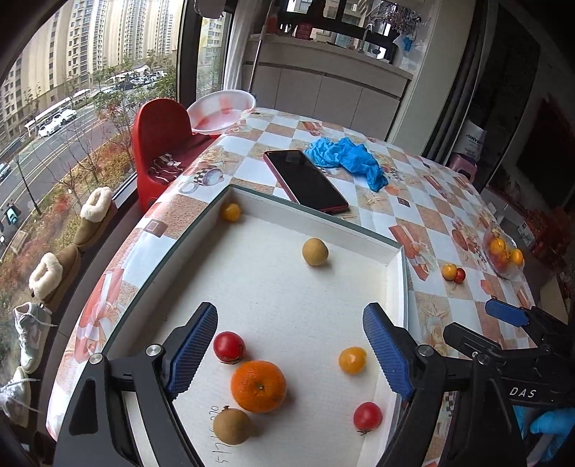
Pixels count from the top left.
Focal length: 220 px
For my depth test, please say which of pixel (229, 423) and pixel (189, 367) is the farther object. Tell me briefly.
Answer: Pixel (229, 423), I'd say.
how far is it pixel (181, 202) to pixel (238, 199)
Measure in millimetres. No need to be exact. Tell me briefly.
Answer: About 73 mm apart.
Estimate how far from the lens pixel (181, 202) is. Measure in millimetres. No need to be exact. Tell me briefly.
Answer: Maybe 244 mm.
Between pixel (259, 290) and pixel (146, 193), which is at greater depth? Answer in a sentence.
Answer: The more distant is pixel (146, 193).
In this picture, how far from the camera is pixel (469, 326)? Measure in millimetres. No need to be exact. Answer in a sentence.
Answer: The depth is 205 mm.
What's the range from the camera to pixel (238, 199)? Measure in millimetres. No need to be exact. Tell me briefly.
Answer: Around 244 mm.
